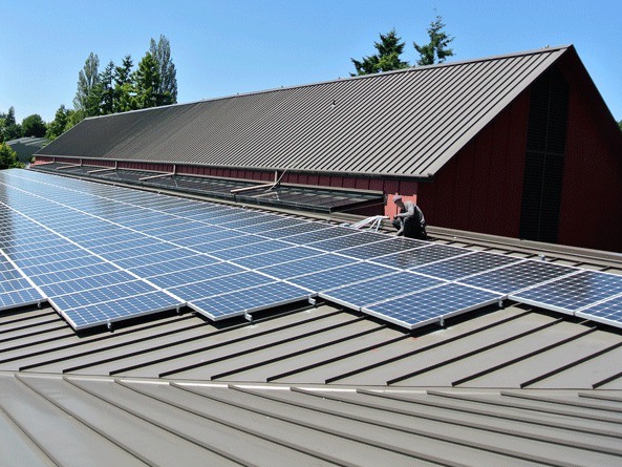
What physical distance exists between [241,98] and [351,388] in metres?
32.8

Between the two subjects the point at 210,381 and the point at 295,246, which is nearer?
the point at 210,381

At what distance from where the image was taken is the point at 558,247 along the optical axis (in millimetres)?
13938

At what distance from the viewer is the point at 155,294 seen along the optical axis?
10466 mm

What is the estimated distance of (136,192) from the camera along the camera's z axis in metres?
27.3

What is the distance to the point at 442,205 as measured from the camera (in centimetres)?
2047

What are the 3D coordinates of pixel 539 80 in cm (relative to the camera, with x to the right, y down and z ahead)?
(858, -575, 2309)

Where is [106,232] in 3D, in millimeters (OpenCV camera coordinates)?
(-5454, -28, 16324)

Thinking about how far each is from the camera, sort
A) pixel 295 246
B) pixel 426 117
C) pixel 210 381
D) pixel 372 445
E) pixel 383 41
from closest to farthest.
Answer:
1. pixel 372 445
2. pixel 210 381
3. pixel 295 246
4. pixel 426 117
5. pixel 383 41

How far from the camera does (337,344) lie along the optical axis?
8599 millimetres

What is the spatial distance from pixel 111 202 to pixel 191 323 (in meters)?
15.2

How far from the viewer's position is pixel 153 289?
10.7m

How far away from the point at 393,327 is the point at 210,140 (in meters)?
27.0

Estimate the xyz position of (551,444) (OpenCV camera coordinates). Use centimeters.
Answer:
(207, 182, 532)

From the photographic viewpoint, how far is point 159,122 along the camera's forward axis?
45.7 m

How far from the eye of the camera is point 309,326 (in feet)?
30.5

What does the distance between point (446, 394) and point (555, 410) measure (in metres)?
1.17

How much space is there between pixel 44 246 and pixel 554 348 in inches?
481

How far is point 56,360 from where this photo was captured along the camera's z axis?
28.9 ft

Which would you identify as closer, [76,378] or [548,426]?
[548,426]

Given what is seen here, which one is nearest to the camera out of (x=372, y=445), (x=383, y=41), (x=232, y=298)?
(x=372, y=445)

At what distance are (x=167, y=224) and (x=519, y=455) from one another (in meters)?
13.5

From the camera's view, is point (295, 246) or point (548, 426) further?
point (295, 246)
